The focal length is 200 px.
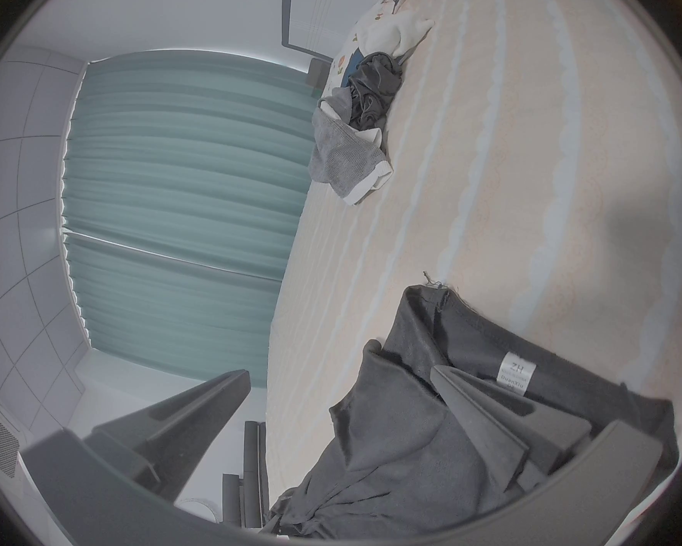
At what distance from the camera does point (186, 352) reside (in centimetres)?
176.8

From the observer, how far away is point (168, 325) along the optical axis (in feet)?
5.261

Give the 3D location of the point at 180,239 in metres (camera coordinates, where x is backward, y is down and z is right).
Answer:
(-1.363, -0.283, -1.335)

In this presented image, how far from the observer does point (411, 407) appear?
139mm

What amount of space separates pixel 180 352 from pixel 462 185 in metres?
2.658

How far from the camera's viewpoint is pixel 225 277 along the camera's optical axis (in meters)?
1.612

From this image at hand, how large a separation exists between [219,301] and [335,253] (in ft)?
5.630

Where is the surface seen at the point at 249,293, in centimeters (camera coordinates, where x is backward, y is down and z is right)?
(-173.6, 18.9, -85.1)

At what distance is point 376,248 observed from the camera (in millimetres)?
277

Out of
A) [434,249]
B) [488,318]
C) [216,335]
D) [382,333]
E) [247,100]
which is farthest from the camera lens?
[216,335]

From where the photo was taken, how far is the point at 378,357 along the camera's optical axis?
0.184 m

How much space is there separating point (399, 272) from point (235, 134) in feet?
5.355

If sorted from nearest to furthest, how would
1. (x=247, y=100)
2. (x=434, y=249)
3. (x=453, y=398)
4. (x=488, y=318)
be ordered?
(x=453, y=398) → (x=488, y=318) → (x=434, y=249) → (x=247, y=100)

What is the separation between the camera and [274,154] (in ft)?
4.342

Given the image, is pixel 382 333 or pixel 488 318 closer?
pixel 488 318

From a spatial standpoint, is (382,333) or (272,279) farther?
(272,279)

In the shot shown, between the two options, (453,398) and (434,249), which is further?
(434,249)

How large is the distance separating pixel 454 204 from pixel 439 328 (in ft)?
0.362

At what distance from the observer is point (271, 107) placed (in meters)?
1.164

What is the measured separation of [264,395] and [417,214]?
2761 millimetres

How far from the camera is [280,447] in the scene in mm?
553

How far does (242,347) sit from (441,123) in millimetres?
2357

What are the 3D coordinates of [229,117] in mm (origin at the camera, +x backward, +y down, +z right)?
(-1102, -1148, -814)
